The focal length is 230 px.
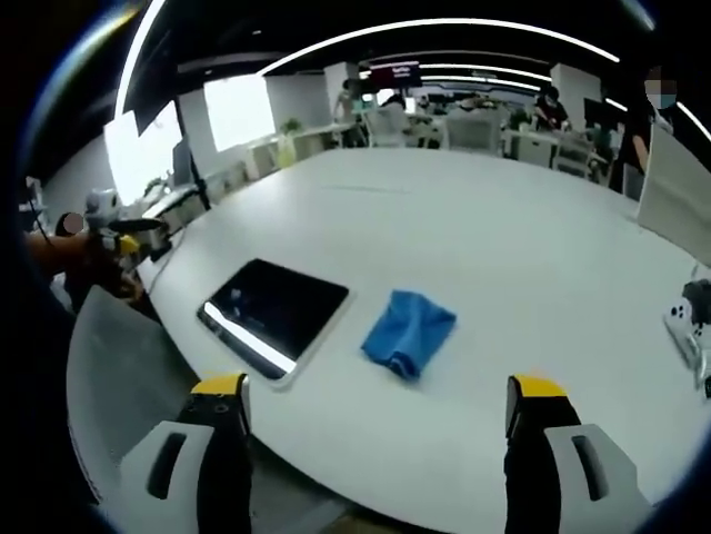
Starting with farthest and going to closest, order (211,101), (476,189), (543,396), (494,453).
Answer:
(211,101)
(476,189)
(494,453)
(543,396)

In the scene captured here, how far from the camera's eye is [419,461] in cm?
14.5

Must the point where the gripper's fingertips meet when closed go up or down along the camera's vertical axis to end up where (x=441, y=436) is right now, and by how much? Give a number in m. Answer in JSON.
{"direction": "down", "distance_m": 0.087}

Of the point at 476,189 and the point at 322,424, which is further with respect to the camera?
the point at 476,189

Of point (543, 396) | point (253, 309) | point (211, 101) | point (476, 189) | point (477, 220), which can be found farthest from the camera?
point (211, 101)

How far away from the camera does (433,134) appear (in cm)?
231.3

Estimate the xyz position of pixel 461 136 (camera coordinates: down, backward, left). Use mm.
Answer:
(-1194, -1687, -837)

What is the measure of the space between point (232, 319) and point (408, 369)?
0.810 feet

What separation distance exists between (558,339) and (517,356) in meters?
0.068

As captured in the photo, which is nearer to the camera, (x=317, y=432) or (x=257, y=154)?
(x=317, y=432)

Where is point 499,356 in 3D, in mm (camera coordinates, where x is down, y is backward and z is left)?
(89, -208, -141)

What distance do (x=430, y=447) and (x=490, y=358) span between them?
111 mm

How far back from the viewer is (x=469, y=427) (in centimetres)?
16.0

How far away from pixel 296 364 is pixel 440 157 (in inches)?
36.38

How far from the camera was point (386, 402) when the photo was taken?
19.3 centimetres

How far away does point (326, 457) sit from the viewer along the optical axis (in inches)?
6.11

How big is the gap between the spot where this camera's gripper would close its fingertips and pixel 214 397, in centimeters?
9.3

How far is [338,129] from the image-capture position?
388.4 cm

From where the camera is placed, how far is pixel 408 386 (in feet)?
0.666

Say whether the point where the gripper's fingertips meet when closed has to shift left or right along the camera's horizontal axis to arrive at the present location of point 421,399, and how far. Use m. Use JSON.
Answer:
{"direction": "right", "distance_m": 0.040}

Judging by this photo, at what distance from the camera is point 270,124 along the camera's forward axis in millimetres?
4565

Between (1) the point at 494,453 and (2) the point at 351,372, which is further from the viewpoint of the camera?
(2) the point at 351,372

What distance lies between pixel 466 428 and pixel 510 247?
1.000 ft

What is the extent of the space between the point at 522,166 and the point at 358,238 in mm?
839

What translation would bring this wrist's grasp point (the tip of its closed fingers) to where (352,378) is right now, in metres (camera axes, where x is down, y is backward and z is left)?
(0.051, -0.090, 0.025)

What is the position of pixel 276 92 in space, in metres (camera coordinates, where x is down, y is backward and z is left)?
(-4.514, -4.292, 2.270)

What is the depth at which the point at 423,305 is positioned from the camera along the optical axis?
257mm
